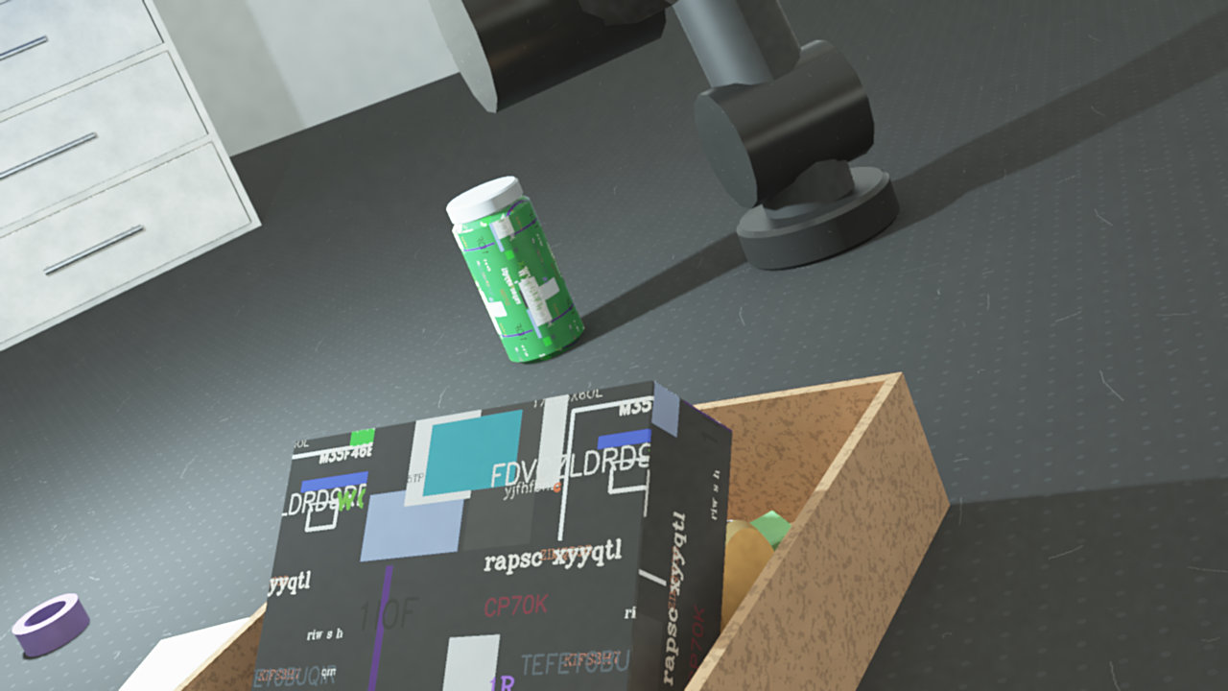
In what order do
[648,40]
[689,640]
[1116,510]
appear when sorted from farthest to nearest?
[648,40] > [1116,510] > [689,640]

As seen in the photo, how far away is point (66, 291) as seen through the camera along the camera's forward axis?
2380 millimetres

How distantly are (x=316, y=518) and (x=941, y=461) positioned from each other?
1.063 feet

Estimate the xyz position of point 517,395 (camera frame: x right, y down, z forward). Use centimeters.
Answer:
(-7.4, 3.9, 116.5)

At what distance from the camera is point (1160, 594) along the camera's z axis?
2.007ft

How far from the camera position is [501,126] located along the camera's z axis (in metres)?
2.490

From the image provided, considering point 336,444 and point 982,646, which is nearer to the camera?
point 982,646

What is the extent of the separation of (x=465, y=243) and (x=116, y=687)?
1.418 ft

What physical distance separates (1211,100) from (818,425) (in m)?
0.600

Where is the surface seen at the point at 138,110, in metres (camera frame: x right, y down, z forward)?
(-0.754, -0.372, 2.397)

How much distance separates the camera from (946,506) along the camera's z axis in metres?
0.742

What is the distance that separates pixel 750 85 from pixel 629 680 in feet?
2.258

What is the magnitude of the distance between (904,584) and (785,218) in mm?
552

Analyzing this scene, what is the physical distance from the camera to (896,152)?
54.71 inches

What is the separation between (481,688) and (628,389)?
0.443 feet

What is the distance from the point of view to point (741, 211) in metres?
1.409

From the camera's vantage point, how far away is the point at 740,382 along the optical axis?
100.9 centimetres

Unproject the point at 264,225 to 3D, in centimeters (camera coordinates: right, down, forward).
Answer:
(-57.9, -19.9, 250.1)

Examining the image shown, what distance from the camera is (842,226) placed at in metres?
1.166

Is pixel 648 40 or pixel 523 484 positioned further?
pixel 648 40

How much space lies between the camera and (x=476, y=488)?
2.136 ft

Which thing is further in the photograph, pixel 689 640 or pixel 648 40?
pixel 648 40

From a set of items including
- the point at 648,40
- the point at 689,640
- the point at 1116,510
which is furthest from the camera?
the point at 648,40
